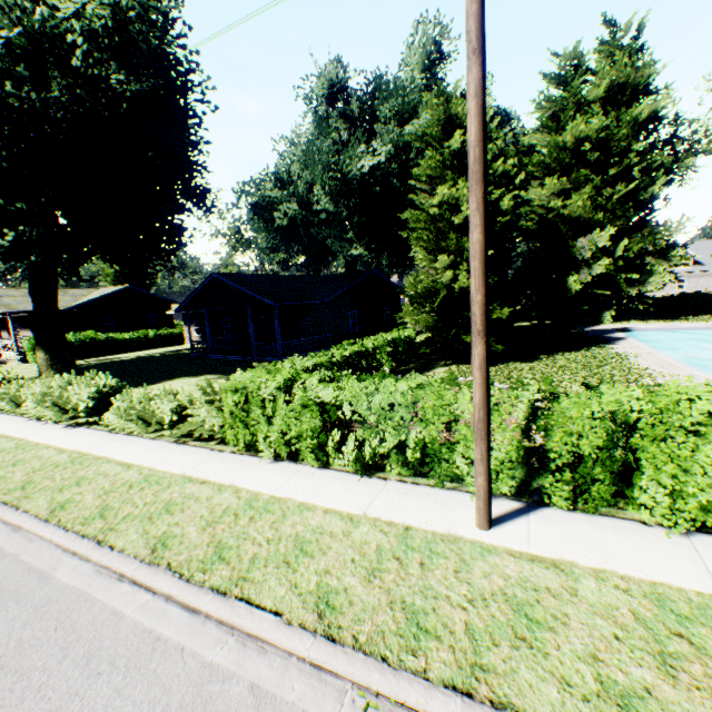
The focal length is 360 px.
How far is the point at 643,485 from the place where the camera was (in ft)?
15.3

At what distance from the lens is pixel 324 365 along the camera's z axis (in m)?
10.4

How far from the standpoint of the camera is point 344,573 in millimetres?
4199

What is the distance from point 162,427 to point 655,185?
3707 cm

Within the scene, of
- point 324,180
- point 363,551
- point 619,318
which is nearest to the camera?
point 363,551

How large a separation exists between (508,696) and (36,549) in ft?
21.0

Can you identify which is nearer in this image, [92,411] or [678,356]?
[92,411]

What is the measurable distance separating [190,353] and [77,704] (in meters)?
29.7

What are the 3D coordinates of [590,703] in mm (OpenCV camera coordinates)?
(1788, 2655, 2719)

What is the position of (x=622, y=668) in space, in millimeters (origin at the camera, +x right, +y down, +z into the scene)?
(2212, 2590, 2955)

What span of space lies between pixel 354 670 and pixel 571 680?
1.78m

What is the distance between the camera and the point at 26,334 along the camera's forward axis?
1545 inches

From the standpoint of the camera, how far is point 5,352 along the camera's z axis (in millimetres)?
30891

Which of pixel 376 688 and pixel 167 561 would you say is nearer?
pixel 376 688

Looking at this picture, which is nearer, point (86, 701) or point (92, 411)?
point (86, 701)

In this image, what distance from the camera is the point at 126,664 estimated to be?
11.1 feet

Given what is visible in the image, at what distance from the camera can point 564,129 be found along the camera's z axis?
31000mm

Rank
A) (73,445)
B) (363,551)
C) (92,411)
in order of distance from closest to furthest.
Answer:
1. (363,551)
2. (73,445)
3. (92,411)

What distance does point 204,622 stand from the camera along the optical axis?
3.80 metres

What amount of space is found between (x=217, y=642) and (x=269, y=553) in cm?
114

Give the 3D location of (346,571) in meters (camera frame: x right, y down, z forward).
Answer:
(-0.11, 2.56, 4.23)

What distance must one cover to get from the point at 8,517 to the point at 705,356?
111ft

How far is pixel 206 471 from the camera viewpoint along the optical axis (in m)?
7.19
